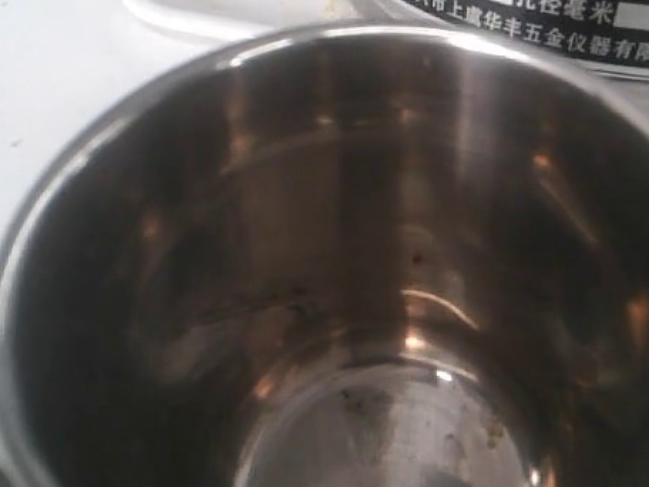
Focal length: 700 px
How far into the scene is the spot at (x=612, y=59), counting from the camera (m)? 0.146 meters.
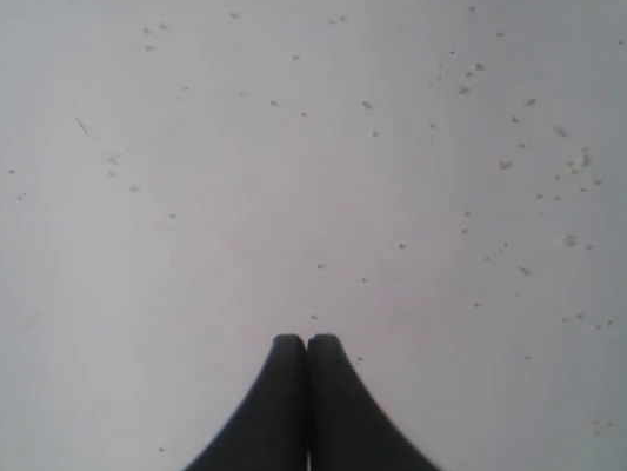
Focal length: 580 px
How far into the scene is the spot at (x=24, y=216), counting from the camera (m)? 0.214 meters.
